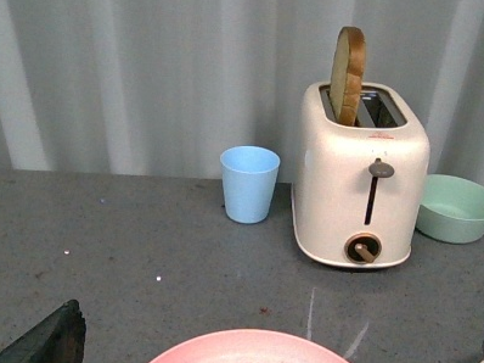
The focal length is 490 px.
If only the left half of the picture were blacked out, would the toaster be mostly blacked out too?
No.
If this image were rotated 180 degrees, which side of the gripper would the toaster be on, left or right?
Left.
